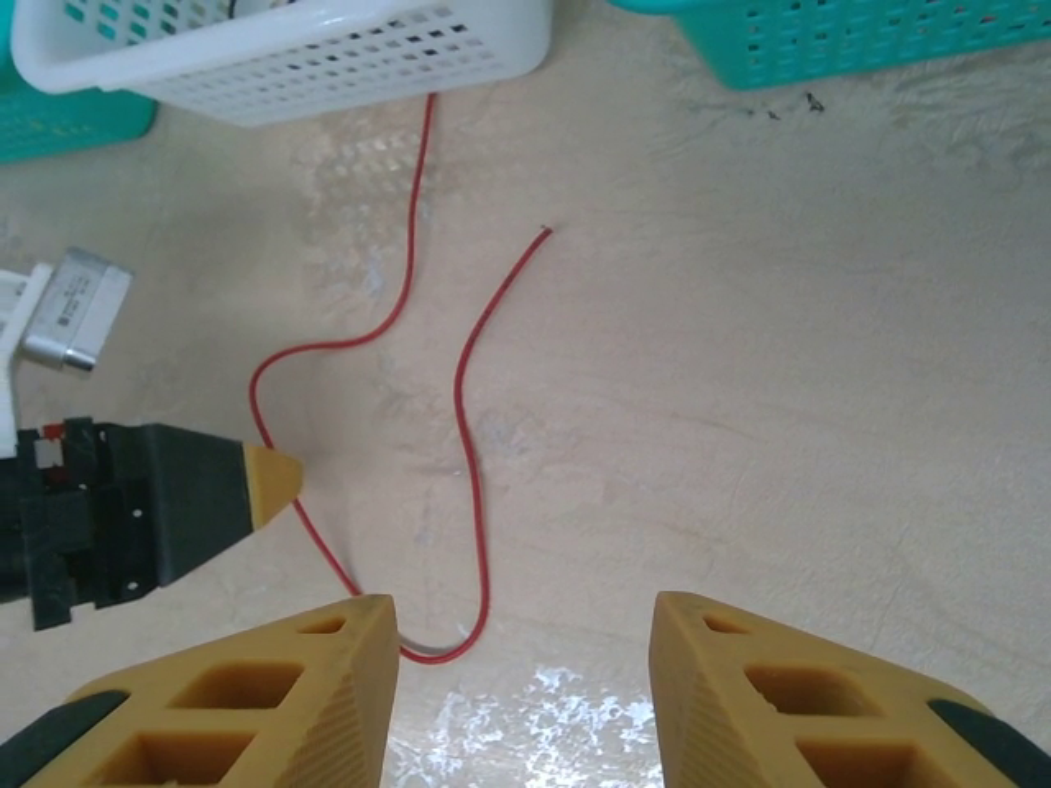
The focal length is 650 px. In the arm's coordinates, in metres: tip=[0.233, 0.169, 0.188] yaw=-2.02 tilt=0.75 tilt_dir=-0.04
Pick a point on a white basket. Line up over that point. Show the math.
White basket: pixel (271, 50)
Where the gripper would land: (684, 565)
Offset right in the image ≈ -0.130 m
Offset up in the image ≈ 0.192 m
Image right, in the arm's axes = (cos(yaw), sin(yaw)) = (cos(-2.02), sin(-2.02)) = (-0.434, -0.901)
Image up, in the arm's axes = (-sin(yaw), cos(yaw)) = (0.901, -0.434)
Move = offset right × image right + offset up × image up = -0.130 × (-0.434, -0.901) + 0.192 × (0.901, -0.434) = (0.229, 0.034) m
New position = tip + move = (0.233, 0.169) + (0.229, 0.034) = (0.462, 0.203) m
Length of the move = √(0.229² + 0.034²) = 0.232 m
Lined up before moving (within 0.02 m)? 0.232 ≥ 0.02, so no
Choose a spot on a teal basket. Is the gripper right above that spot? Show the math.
Teal basket: pixel (757, 41)
Where the gripper would land: (684, 565)
Offset right in the image ≈ 0.042 m
Offset up in the image ≈ 0.181 m
Image right, in the arm's axes = (cos(yaw), sin(yaw)) = (cos(-2.02), sin(-2.02)) = (-0.434, -0.901)
Image up, in the arm's axes = (-sin(yaw), cos(yaw)) = (0.901, -0.434)
Move = offset right × image right + offset up × image up = 0.042 × (-0.434, -0.901) + 0.181 × (0.901, -0.434) = (0.145, -0.116) m
New position = tip + move = (0.233, 0.169) + (0.145, -0.116) = (0.378, 0.053) m
Length of the move = √(0.145² + (-0.116)²) = 0.186 m
Lined up (within 0.02 m)? 0.186 ≥ 0.02, so no
